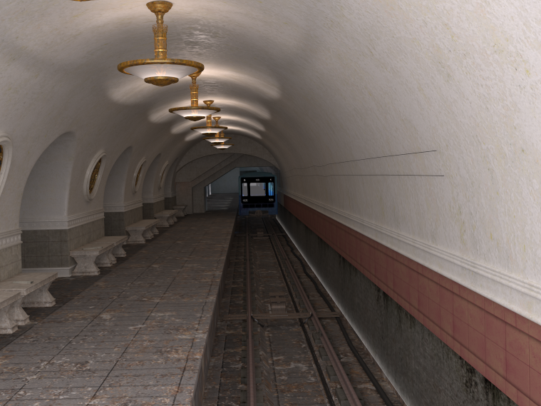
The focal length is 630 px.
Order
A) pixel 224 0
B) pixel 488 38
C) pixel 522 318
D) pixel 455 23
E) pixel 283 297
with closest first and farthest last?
pixel 488 38, pixel 455 23, pixel 522 318, pixel 224 0, pixel 283 297

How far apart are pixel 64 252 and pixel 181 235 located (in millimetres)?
8603

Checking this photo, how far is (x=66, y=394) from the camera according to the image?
5850 mm

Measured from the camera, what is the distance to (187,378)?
20.6 ft

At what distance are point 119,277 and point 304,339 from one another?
3.89m

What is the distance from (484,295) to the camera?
5126 mm

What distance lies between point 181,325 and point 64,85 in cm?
392

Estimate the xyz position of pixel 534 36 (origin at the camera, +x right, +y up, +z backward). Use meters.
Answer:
(1.35, 0.85, -3.25)

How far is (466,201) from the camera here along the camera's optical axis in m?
5.37

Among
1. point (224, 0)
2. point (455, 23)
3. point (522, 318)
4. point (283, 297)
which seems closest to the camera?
point (455, 23)

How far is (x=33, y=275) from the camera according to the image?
984cm

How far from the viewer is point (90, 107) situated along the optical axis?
11276 millimetres

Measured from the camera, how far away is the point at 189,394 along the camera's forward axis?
5823 millimetres

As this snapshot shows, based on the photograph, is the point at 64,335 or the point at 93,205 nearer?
the point at 64,335

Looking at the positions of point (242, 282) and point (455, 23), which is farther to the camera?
point (242, 282)

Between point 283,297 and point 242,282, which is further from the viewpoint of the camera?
point 242,282

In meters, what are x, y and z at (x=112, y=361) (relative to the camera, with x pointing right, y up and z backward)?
(-1.73, -1.72, -6.89)

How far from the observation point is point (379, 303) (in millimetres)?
9864

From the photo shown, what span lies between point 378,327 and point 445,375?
3309 millimetres

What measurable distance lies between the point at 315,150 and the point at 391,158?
684 cm

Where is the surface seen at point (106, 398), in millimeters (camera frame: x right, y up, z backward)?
(-1488, -1771, -5743)

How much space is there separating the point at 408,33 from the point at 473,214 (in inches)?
62.9

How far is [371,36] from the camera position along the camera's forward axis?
17.9ft
